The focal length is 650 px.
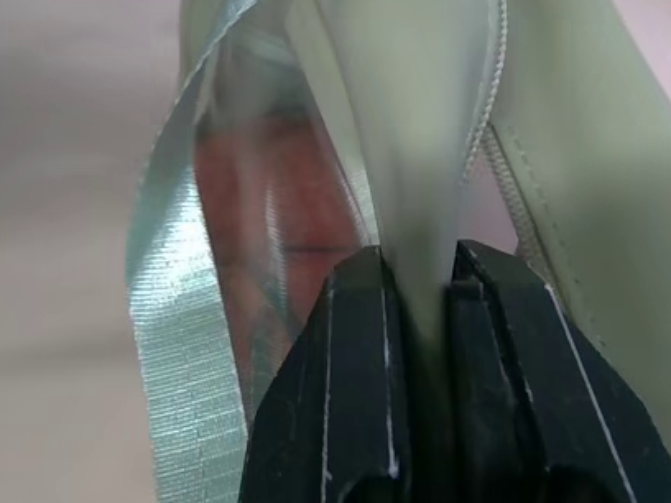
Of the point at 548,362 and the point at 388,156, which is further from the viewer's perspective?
the point at 388,156

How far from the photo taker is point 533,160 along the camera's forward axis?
0.112 m

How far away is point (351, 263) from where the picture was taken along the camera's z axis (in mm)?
82

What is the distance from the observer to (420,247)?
3.16 inches

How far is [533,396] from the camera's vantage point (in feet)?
0.206

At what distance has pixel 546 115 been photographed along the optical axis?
0.375 ft

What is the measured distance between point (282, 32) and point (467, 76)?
5.2 centimetres

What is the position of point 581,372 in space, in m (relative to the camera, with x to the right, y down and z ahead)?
(0.025, 0.012, 0.065)

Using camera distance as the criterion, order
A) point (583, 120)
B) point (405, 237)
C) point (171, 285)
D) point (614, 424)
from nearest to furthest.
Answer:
point (614, 424)
point (405, 237)
point (583, 120)
point (171, 285)

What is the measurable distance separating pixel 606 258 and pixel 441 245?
4.2cm

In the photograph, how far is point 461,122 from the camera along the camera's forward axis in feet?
0.296

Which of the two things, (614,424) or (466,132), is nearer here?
(614,424)

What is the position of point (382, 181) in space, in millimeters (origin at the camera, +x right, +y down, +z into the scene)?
(6, -9, 86)

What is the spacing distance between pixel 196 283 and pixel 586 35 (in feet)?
0.312

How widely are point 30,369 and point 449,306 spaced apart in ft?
0.589

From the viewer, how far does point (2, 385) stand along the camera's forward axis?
0.683 feet

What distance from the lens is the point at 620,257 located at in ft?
0.349

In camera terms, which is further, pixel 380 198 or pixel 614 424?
pixel 380 198

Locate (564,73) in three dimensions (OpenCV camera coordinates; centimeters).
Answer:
(4.3, -3.3, 11.6)

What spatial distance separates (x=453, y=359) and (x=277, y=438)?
0.067ft

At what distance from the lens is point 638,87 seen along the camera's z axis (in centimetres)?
11.3

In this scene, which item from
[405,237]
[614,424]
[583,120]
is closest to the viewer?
[614,424]
